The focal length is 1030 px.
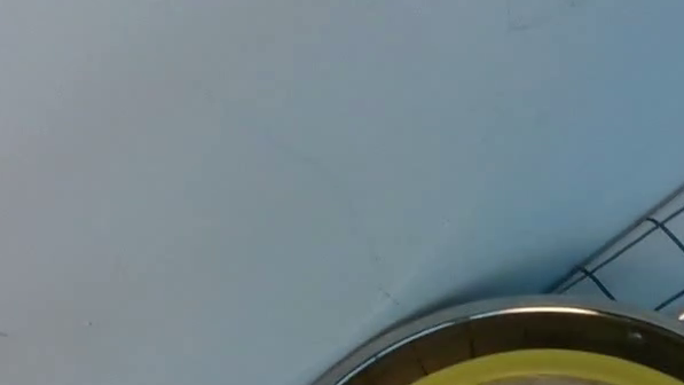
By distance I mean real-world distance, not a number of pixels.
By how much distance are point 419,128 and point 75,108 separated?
14.6cm

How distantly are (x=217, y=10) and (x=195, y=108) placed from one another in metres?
0.033

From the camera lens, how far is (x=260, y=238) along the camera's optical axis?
0.371m

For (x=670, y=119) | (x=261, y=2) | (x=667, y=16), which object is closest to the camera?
(x=261, y=2)

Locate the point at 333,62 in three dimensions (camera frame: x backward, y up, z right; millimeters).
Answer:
(-331, 41, -2)

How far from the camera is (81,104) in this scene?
11.08 inches

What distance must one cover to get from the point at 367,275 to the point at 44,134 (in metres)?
0.186

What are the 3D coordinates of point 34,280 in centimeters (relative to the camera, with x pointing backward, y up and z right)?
(-31.5, -2.7, -9.3)

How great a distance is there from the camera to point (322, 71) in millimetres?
331

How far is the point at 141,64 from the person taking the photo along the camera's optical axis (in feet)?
0.931

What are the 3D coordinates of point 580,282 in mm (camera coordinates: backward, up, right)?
(-549, -48, 128)

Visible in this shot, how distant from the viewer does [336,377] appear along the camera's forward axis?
45.9 cm

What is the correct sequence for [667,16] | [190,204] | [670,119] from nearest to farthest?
[190,204] < [667,16] < [670,119]

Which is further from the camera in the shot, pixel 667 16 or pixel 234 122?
pixel 667 16

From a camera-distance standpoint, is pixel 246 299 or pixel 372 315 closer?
pixel 246 299

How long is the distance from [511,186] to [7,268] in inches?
9.18

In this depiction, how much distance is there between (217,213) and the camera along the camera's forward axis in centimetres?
34.7

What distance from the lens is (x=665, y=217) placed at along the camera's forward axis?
560 millimetres

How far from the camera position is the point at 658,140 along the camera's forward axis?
0.517 meters

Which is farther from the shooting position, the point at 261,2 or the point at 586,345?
the point at 586,345

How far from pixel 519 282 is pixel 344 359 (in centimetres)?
11.1

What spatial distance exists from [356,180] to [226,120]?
0.077 metres

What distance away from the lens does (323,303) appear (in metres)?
0.427
